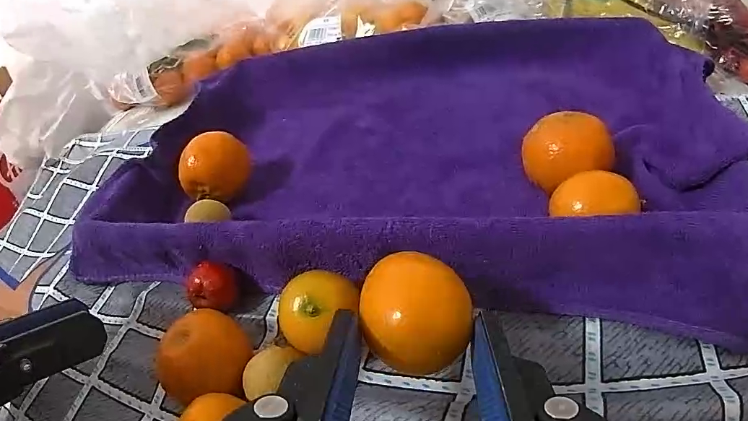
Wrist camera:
The orange seen at 413,300 has a width of 3 centimeters.
The real-world distance between the orange seen at 413,300 and the purple towel seen at 385,144 is approximately 16 centimeters.
Between the purple towel seen at 385,144 and the orange seen at 413,300, the one closer to the camera is the orange.
